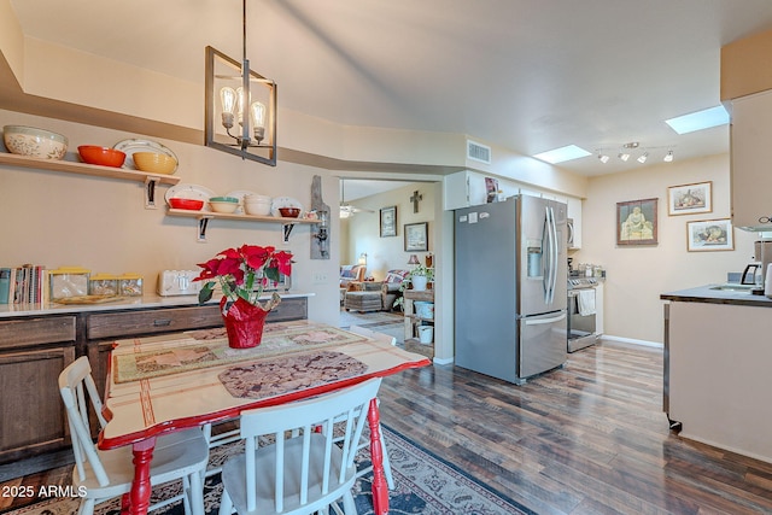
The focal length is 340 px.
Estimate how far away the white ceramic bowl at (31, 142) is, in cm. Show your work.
Edges: (2, 136), (68, 147)
True size ≈ 40.1 cm
Apparent size = √((68 − 2)² + (147 − 136)²) = 67 px
Depth = focal length × true size / apparent size = 340 × 40.1 / 67 = 203.5 cm
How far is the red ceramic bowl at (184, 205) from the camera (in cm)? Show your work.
Edges: (168, 203), (203, 205)
True size ≈ 27.1 cm
Apparent size = √((203 − 168)² + (205 − 203)²) = 35 px
Depth = focal length × true size / apparent size = 340 × 27.1 / 35 = 263.3 cm
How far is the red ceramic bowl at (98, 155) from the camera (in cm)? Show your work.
Edges: (77, 152), (125, 159)
True size ≈ 32.1 cm
Apparent size = √((125 − 77)² + (159 − 152)²) = 49 px
Depth = focal length × true size / apparent size = 340 × 32.1 / 49 = 222.7 cm
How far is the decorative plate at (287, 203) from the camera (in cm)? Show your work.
Edges: (271, 206), (302, 206)
True size ≈ 29.7 cm
Apparent size = 302 − 271 = 31 px
Depth = focal length × true size / apparent size = 340 × 29.7 / 31 = 325.7 cm
